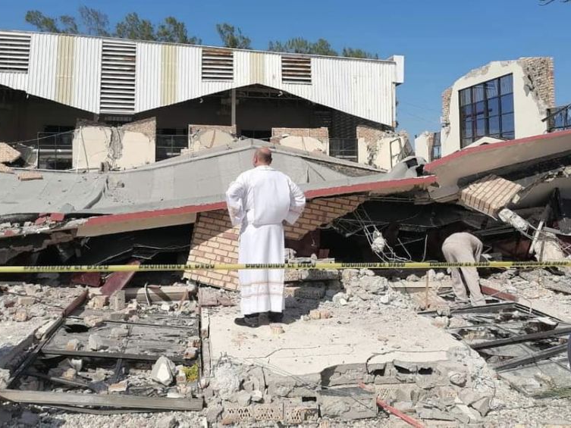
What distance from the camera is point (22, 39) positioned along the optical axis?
18372mm

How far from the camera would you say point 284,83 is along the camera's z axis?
20.0 m

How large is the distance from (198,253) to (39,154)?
12.6 m

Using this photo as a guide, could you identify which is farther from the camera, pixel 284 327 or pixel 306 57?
pixel 306 57

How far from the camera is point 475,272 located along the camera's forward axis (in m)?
6.25

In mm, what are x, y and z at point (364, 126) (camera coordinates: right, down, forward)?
(3252, -3619, 20307)

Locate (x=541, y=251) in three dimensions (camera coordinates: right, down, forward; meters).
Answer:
(3.84, 0.57, 7.29)

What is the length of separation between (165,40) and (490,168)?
32.6m

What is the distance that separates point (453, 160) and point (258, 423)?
501cm

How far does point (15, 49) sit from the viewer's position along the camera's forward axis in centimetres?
1832

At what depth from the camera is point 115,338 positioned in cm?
456

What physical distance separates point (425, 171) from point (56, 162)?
13670 millimetres

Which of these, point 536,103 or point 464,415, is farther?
point 536,103

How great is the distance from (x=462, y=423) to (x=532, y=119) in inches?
726

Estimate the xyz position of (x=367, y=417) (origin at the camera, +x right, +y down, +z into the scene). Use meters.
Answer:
(0.55, 1.37, 3.32)

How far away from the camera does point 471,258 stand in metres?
6.35

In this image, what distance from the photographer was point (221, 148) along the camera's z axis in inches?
411

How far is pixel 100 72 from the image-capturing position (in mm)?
18892

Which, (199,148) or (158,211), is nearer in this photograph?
(158,211)

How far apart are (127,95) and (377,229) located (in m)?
14.5

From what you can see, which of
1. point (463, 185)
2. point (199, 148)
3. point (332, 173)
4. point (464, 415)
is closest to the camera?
point (464, 415)

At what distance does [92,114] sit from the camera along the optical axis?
19910 mm

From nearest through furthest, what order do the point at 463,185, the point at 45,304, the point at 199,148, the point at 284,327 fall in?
the point at 284,327 → the point at 45,304 → the point at 463,185 → the point at 199,148
